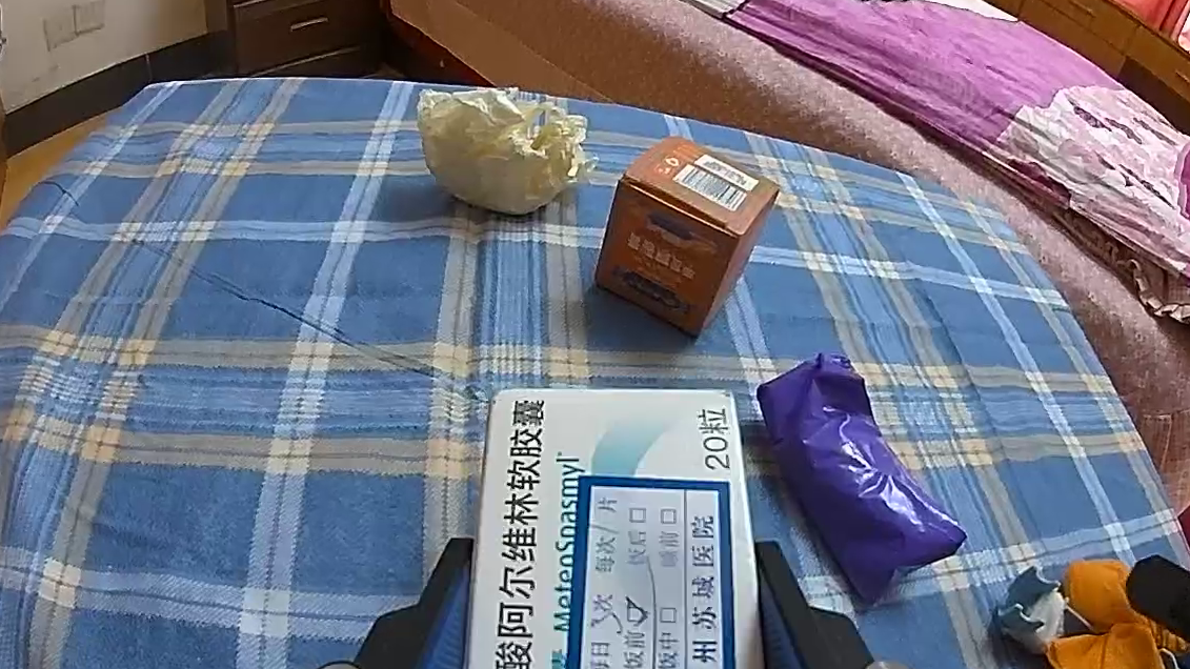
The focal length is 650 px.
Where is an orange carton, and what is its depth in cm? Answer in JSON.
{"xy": [690, 214], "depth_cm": 19.7}
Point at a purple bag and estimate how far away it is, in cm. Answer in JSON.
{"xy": [878, 522], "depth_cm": 16.9}
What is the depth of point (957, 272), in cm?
30.5
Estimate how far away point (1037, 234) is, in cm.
60.5
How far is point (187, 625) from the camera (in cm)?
12.8
